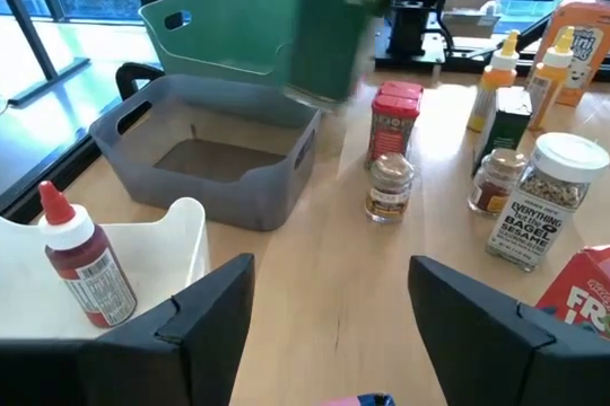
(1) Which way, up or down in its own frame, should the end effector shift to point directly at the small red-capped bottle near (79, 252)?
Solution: down
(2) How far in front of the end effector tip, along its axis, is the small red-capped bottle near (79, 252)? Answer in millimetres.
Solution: approx. 103 mm
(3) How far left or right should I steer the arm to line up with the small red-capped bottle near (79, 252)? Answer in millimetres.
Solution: left by 144 mm
